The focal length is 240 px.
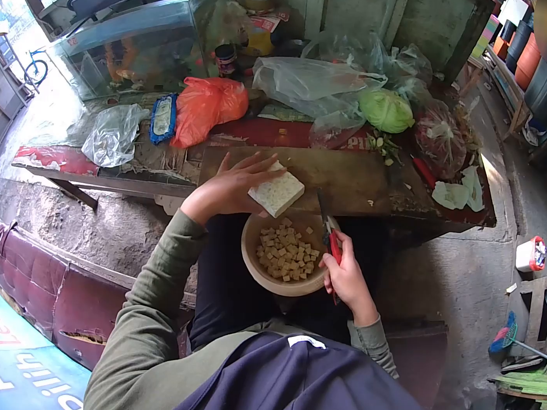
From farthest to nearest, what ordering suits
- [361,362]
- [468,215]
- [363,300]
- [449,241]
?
[449,241] → [468,215] → [363,300] → [361,362]

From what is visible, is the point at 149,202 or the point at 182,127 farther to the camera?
the point at 149,202

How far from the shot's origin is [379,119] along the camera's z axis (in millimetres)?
524

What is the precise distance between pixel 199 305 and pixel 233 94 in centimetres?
49.7

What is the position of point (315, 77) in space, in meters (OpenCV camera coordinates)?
(0.105, -0.308, 0.512)

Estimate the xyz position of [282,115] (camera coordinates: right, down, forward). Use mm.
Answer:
(25, -237, 600)

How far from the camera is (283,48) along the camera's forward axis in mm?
714

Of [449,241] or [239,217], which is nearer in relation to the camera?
[239,217]

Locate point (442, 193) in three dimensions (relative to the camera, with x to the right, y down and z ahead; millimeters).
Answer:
(438, -28, 504)

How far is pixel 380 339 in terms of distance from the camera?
338 millimetres

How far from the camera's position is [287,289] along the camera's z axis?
1.562 ft

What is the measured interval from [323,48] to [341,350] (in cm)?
80.9

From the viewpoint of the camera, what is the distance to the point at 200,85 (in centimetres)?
49.0

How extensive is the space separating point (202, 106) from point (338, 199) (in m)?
0.370

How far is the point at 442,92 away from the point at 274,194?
813mm

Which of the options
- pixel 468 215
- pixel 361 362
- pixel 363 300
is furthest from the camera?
pixel 468 215

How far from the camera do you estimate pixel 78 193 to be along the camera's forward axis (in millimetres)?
1018

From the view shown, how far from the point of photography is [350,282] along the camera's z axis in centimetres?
36.6

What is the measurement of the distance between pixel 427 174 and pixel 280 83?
43.8 cm

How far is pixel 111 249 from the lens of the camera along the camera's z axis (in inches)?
44.75

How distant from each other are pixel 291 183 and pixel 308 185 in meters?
0.054

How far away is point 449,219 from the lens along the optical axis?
1.678ft

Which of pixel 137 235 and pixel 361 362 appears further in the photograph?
pixel 137 235
